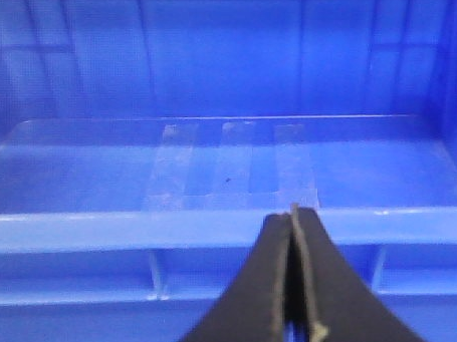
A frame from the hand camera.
For the fingertips to be even with the box seen at (116, 230), the arm must advance 2.9 cm.
In the photo, the box seen at (116, 230) is found to the left of the gripper.
